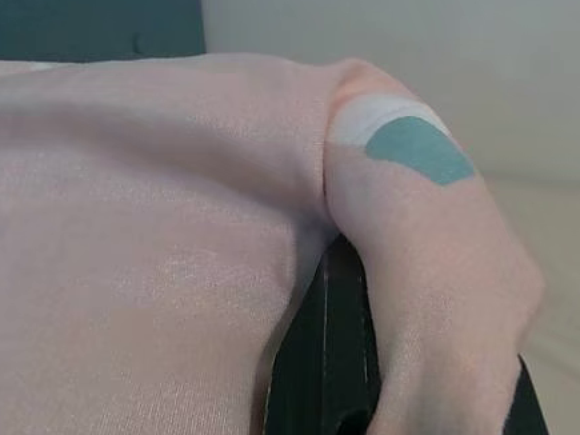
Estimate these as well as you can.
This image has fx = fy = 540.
In this image, the depth of the spot at pixel x=43, y=379 is roughly 7.2 centimetres.
In the real scene, the spot at pixel x=404, y=110 and the spot at pixel x=208, y=271 are separated by 4.4 centimetres, point to point.
Along the camera's viewing axis, the spot at pixel x=375, y=192 is 8.2 centimetres out.
Seen from the camera, the spot at pixel x=132, y=343 lies at a depth of 7.8 centimetres.
The spot at pixel x=250, y=275 appears at a camera distance of 9.1 centimetres.
